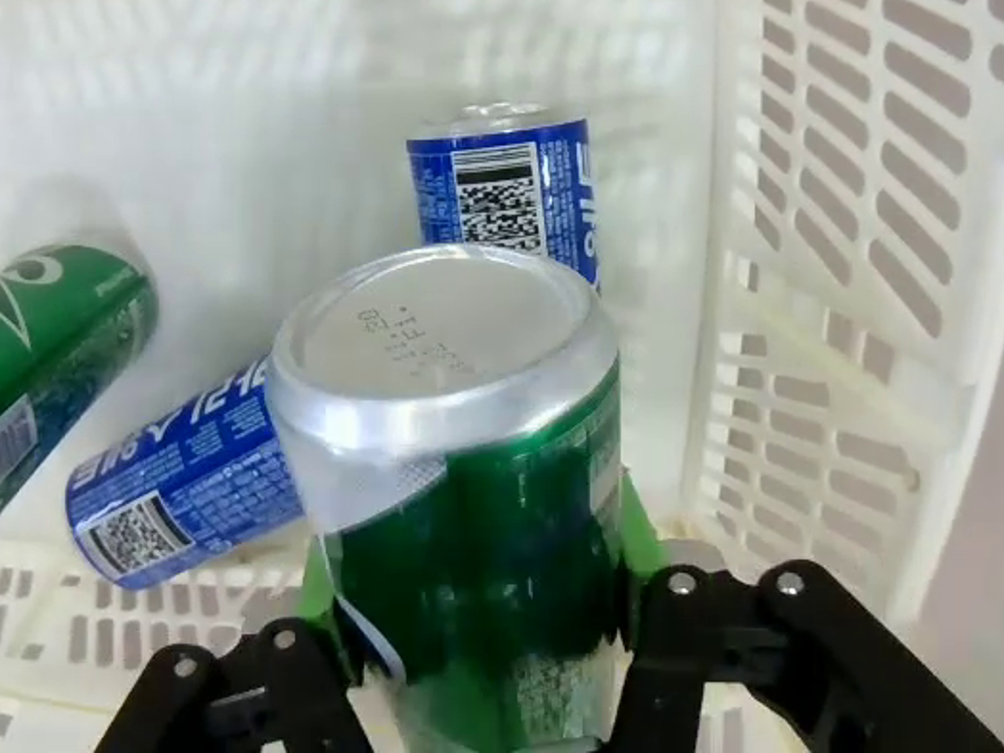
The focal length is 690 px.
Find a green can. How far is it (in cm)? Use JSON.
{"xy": [441, 389], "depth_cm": 9.1}
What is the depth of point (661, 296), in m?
0.24
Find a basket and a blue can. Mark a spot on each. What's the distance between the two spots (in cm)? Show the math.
Basket: pixel (190, 39), depth ≈ 19.5 cm
Blue can: pixel (501, 173), depth ≈ 19.1 cm
Gap in the image plane ≈ 10.5 cm
Depth gap = 19.5 − 19.1 = 0.4 cm
Straight-line distance = √(gap in the image plane² + depth gap²) = √(10.5² + 0.4²) = 10.5 cm
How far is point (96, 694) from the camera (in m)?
0.19
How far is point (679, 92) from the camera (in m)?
0.21
